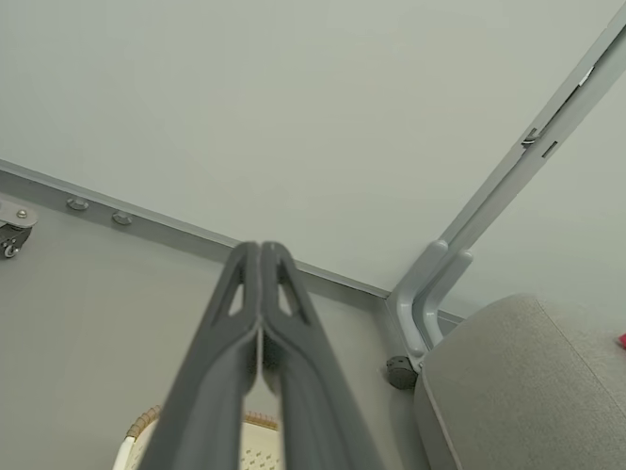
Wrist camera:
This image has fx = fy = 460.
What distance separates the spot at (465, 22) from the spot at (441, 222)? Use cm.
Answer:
Roughly 35.7 centimetres.
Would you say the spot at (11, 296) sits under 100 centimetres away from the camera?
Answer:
Yes.
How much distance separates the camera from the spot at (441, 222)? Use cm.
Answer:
Roughly 91.5 centimetres.
